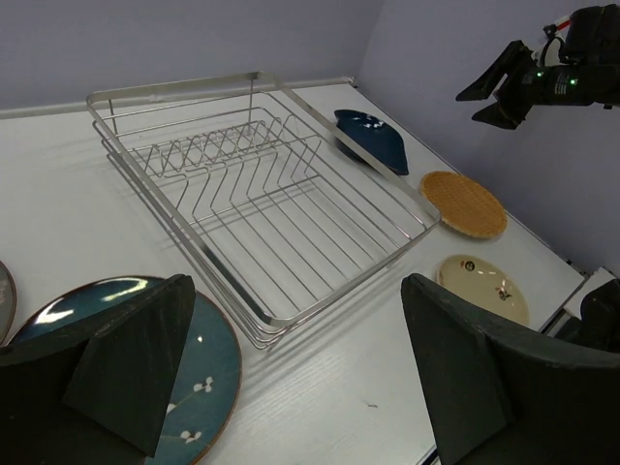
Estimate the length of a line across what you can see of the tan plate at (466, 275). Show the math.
Actual size ~ 14.6 cm
Opposite edges: (441, 263), (527, 306)
Size in pixels = sqrt((527 - 441)**2 + (306 - 263)**2) = 96 px
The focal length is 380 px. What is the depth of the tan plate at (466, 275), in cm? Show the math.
Depth = focal length * actual size / size in pixels = 380 * 14.6 / 96 = 57.8 cm
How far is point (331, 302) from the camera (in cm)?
42.7
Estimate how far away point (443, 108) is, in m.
0.891
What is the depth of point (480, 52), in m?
0.792
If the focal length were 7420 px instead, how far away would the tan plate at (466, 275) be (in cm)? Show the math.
Depth = focal length * actual size / size in pixels = 7420 * 14.6 / 96 = 1128.5 cm
